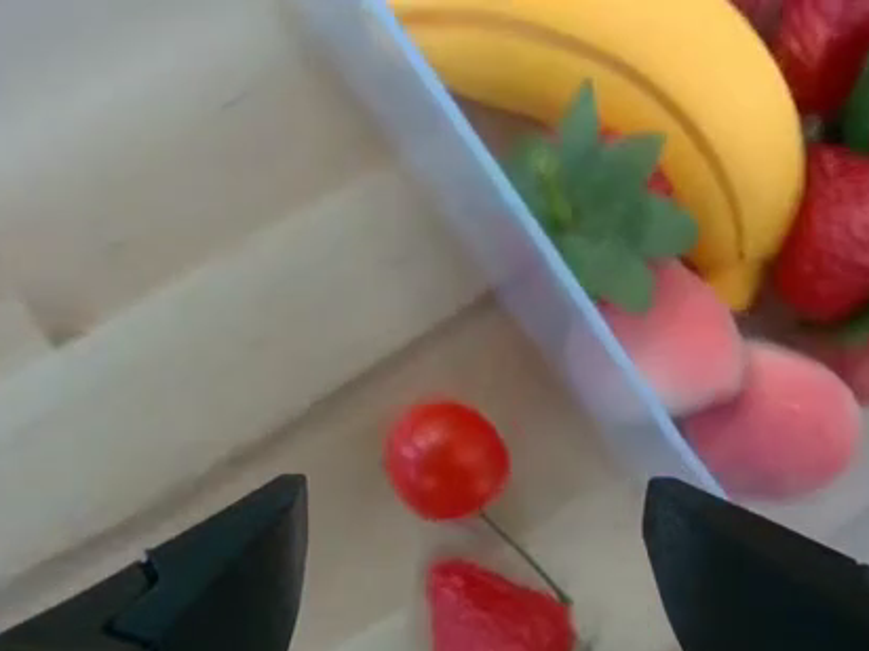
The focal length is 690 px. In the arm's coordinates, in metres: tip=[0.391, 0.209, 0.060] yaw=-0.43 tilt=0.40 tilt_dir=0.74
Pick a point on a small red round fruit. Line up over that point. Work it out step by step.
Small red round fruit: pixel (446, 454)
Going straight down, the gripper lands at: (441, 482)
Error right in the picture ≈ 0.001 m
Error up in the picture ≈ 0.006 m
Picture right, in the arm's axes = (cos(yaw), sin(yaw)) = (cos(-0.43), sin(-0.43)) = (0.909, -0.417)
Picture up, in the arm's axes = (-sin(yaw), cos(yaw)) = (0.417, 0.909)
Move = error right * picture right + error up * picture up = 0.001 * (0.909, -0.417) + 0.006 * (0.417, 0.909) = (0.003, 0.005) m
Target = tip + move = (0.391, 0.209) + (0.003, 0.005) = (0.394, 0.214) m
Length of the move = sqrt(0.003^2 + 0.005^2) = 0.006 m
Lined up before the move (within 0.02 m)? 0.006 < 0.02, so yes
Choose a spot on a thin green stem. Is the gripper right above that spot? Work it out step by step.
Thin green stem: pixel (484, 517)
Going straight down, the gripper lands at: (441, 482)
Error right in the picture ≈ 0.012 m
Error up in the picture ≈ -0.010 m
Picture right, in the arm's axes = (cos(yaw), sin(yaw)) = (cos(-0.43), sin(-0.43)) = (0.909, -0.417)
Picture up, in the arm's axes = (-sin(yaw), cos(yaw)) = (0.417, 0.909)
Move = error right * picture right + error up * picture up = 0.012 * (0.909, -0.417) + (-0.010) * (0.417, 0.909) = (0.007, -0.014) m
Target = tip + move = (0.391, 0.209) + (0.007, -0.014) = (0.398, 0.195) m
Length of the move = sqrt(0.007^2 + (-0.014)^2) = 0.016 m
Lined up (within 0.02 m)? 0.016 < 0.02, so yes
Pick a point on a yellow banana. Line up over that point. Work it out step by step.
Yellow banana: pixel (671, 55)
Going straight down, the gripper lands at: (441, 482)
Error right in the picture ≈ 0.035 m
Error up in the picture ≈ 0.079 m
Picture right, in the arm's axes = (cos(yaw), sin(yaw)) = (cos(-0.43), sin(-0.43)) = (0.909, -0.417)
Picture up, in the arm's axes = (-sin(yaw), cos(yaw)) = (0.417, 0.909)
Move = error right * picture right + error up * picture up = 0.035 * (0.909, -0.417) + 0.079 * (0.417, 0.909) = (0.065, 0.057) m
Target = tip + move = (0.391, 0.209) + (0.065, 0.057) = (0.456, 0.266) m
Length of the move = sqrt(0.065^2 + 0.057^2) = 0.086 m
Lined up before the move (within 0.02 m)? 0.086 >= 0.02, so no
